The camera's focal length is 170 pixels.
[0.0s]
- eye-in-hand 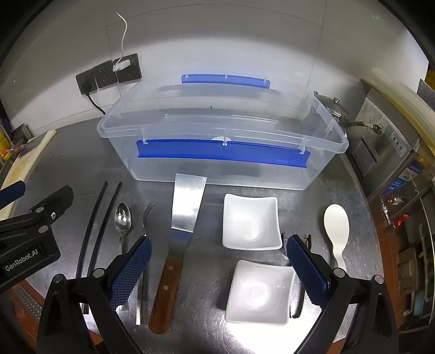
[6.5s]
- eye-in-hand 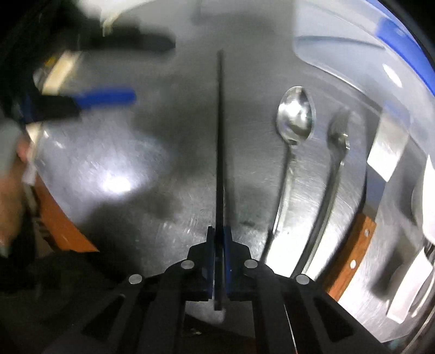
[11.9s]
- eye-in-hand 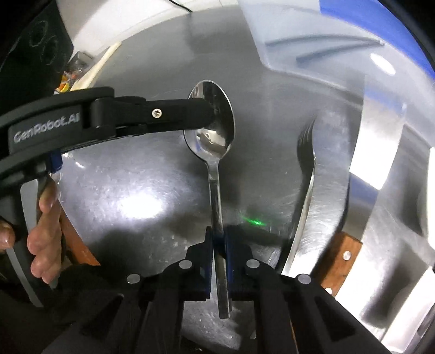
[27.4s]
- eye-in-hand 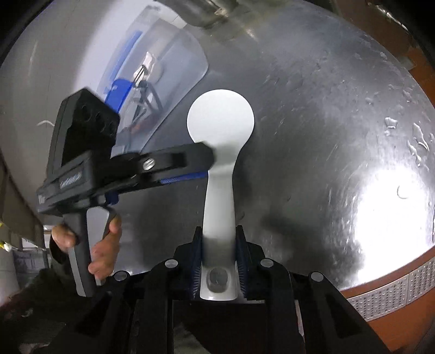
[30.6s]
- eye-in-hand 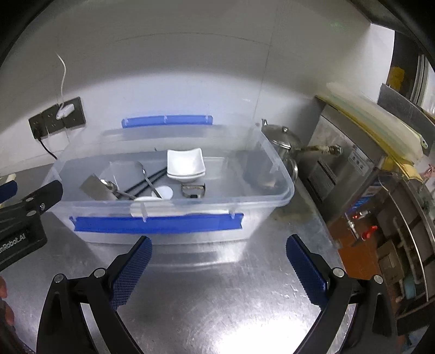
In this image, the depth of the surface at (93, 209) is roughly 154 mm.
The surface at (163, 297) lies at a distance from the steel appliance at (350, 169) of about 484 mm.
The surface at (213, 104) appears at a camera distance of 399 mm.
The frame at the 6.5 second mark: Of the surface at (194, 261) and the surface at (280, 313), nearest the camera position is the surface at (280, 313).
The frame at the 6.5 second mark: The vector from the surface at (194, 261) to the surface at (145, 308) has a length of 36 mm.
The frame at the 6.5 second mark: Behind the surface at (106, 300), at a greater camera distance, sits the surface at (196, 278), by 23 mm.
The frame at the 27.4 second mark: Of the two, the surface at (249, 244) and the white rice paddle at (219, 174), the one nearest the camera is the surface at (249, 244).
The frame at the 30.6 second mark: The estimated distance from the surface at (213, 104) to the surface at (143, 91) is 184 mm.
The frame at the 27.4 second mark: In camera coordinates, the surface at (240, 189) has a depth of 148 mm.
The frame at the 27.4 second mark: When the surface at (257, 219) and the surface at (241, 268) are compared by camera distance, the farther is the surface at (257, 219).
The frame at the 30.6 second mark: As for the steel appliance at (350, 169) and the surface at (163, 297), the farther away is the steel appliance at (350, 169).
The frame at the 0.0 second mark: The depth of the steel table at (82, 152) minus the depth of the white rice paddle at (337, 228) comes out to 56 mm.
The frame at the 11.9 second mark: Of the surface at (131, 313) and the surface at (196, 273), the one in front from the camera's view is the surface at (131, 313).
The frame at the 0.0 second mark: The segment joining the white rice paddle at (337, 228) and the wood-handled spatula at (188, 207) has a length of 278 mm.
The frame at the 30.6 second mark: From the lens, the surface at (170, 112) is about 391 mm away.
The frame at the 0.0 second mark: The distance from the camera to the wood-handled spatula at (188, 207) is 258 mm.
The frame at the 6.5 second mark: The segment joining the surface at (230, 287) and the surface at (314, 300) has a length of 37 mm.
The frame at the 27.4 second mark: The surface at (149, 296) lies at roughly 50 mm from the camera.
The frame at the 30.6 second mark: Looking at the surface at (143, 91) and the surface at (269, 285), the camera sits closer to the surface at (269, 285).
